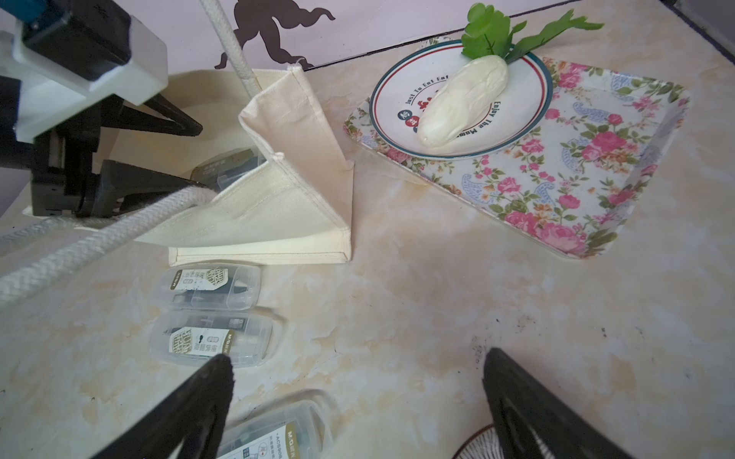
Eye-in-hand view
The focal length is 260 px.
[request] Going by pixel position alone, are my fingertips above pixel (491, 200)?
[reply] No.
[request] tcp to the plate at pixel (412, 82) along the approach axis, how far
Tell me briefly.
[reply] That'd be 33.7 centimeters.
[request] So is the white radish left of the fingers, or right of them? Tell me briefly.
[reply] right
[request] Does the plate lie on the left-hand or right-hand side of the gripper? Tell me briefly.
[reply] Right, that's it.
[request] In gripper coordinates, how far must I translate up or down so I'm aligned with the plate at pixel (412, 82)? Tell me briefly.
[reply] It's 8.9 centimeters up in the gripper's frame.
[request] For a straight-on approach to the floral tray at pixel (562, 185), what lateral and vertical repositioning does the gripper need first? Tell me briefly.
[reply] Correction is 19.4 centimeters right and 0.6 centimeters up.
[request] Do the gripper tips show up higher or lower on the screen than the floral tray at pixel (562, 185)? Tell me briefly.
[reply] The gripper tips are lower in the photo.
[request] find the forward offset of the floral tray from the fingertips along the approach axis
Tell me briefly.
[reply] Around 17.3 centimeters forward.
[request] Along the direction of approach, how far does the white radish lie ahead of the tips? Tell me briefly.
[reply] Looks like 22.3 centimeters.
